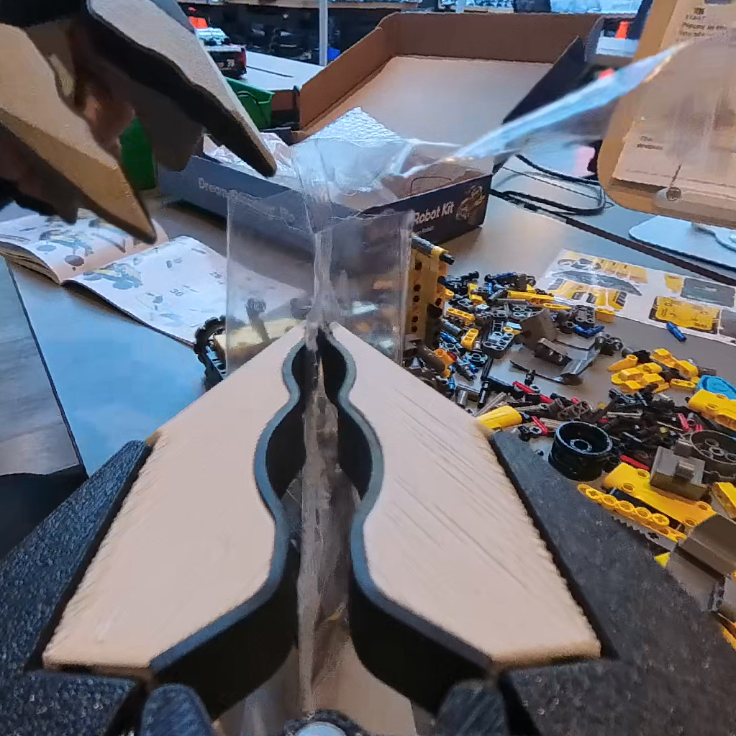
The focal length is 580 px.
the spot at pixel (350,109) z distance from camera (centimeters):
83.6
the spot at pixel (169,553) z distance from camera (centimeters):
7.3
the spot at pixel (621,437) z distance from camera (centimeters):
36.3
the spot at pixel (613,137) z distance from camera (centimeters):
59.1
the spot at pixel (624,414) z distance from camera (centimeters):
37.9
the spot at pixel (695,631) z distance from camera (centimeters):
6.9
